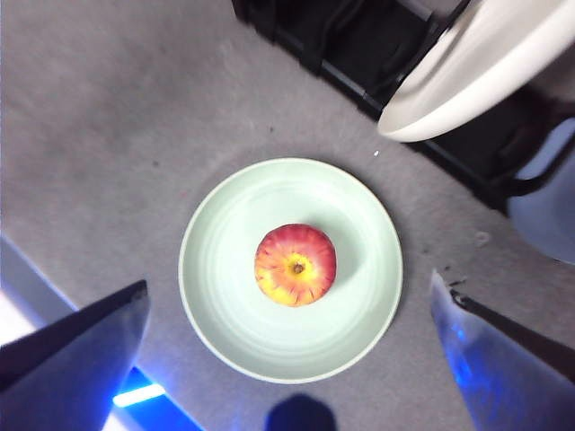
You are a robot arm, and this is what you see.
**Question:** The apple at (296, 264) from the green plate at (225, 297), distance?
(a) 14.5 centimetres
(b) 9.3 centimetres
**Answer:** b

